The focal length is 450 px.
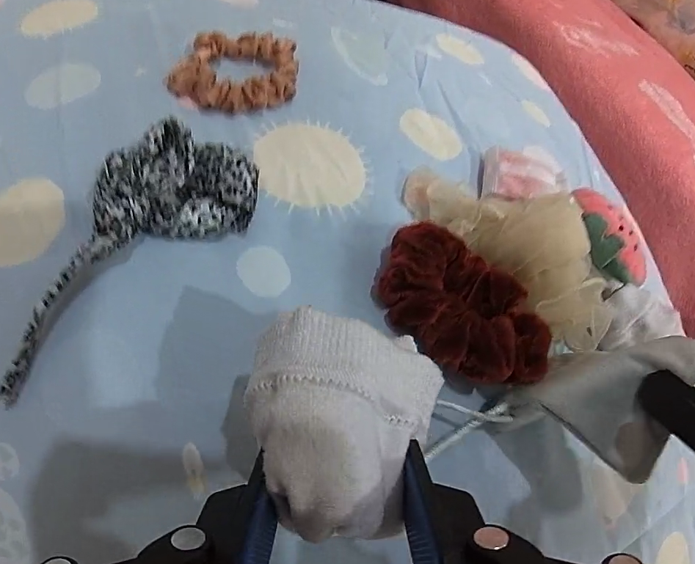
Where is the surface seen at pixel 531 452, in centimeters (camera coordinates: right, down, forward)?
(9.0, 8.0, 19.5)

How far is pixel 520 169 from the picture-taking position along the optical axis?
25.8 cm

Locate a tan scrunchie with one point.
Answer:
(235, 72)

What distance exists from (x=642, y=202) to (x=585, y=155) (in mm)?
131

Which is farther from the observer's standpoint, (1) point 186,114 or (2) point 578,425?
(1) point 186,114

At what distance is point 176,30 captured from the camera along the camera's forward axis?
0.853 feet

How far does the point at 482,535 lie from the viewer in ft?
0.235

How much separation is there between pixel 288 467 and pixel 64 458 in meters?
0.098

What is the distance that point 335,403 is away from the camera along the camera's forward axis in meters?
0.099

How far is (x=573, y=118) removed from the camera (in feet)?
1.483

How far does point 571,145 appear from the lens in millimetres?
360

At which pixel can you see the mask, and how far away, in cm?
[616,403], 15.4 cm

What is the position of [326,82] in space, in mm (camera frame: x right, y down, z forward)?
(-13, -129, 272)

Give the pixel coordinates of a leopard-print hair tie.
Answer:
(176, 190)

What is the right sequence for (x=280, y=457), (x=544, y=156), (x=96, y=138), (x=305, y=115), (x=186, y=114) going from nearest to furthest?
(x=280, y=457) < (x=96, y=138) < (x=186, y=114) < (x=305, y=115) < (x=544, y=156)

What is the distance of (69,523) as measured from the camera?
0.120m

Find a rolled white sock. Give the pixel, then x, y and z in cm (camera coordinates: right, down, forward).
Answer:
(337,388), at (-0.2, 2.4, 10.2)

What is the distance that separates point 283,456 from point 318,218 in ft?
0.458

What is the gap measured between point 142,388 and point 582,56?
0.533m

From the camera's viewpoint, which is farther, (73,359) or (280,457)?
(73,359)

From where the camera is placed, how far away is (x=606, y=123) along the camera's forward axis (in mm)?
425
